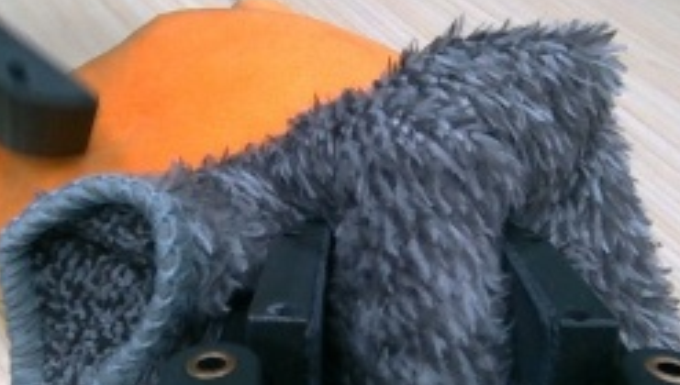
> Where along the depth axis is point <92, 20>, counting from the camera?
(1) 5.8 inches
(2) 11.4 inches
(2)
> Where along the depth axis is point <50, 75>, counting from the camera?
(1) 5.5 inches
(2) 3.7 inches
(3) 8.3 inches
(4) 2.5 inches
(2)
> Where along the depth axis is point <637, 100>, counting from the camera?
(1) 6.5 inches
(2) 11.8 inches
(2)
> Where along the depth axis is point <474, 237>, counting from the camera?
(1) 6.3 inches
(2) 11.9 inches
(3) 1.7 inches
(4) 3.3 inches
(4)
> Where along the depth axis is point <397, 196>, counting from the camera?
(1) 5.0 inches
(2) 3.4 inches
(2)
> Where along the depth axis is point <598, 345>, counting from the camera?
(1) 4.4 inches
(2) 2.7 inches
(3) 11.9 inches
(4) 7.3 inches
(2)
